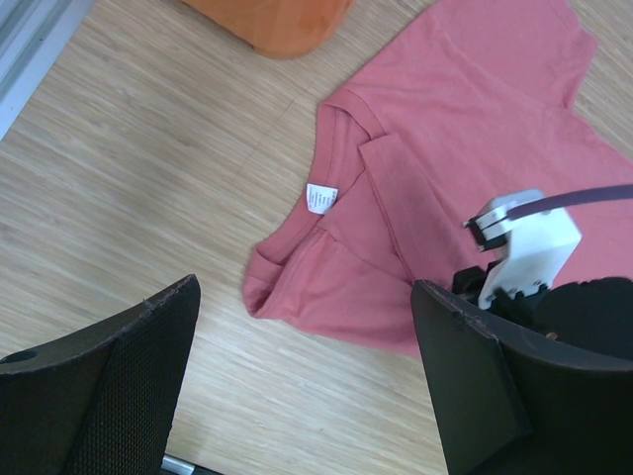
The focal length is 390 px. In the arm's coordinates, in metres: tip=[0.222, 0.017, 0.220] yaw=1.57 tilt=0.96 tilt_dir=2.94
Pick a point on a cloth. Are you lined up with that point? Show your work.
Cloth: pixel (458, 119)
Going straight down, the gripper lands at: (247, 273)
Error right in the image ≈ 0.221 m
Error up in the image ≈ 0.163 m
Image right, in the arm's axes = (cos(yaw), sin(yaw)) = (cos(1.57), sin(1.57)) = (0.001, 1.000)
Image up, in the arm's axes = (-sin(yaw), cos(yaw)) = (-1.000, 0.001)
Move = error right × image right + error up × image up = 0.221 × (0.001, 1.000) + 0.163 × (-1.000, 0.001) = (-0.163, 0.221) m
Target = tip + move = (0.222, 0.017) + (-0.163, 0.221) = (0.059, 0.238) m
Distance to move = √((-0.163)² + 0.221²) = 0.275 m
Lined up (within 0.02 m)? 0.275 ≥ 0.02, so no
